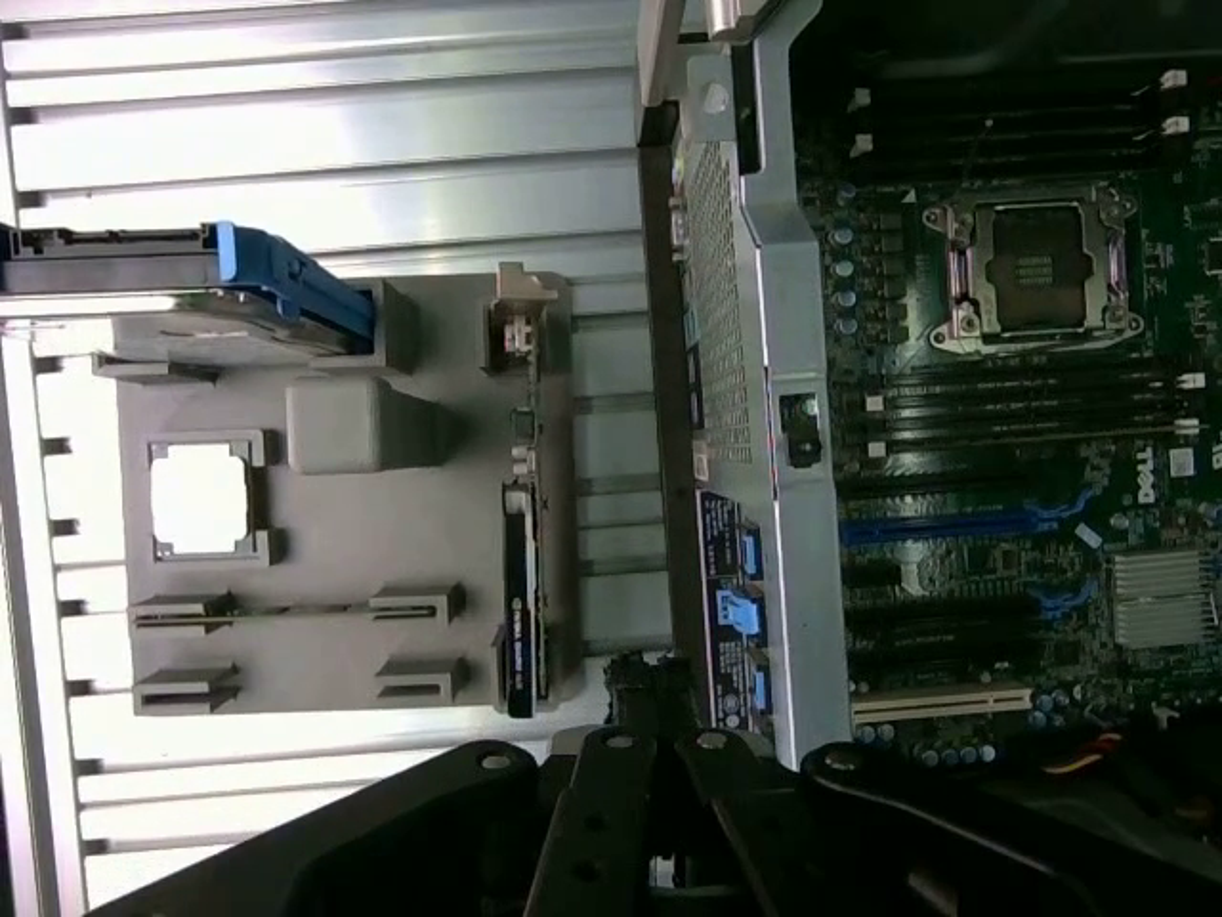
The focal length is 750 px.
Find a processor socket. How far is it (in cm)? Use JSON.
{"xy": [1037, 281], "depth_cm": 34.4}
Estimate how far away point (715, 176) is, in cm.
24.4
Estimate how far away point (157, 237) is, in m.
0.208
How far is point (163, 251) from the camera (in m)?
0.208
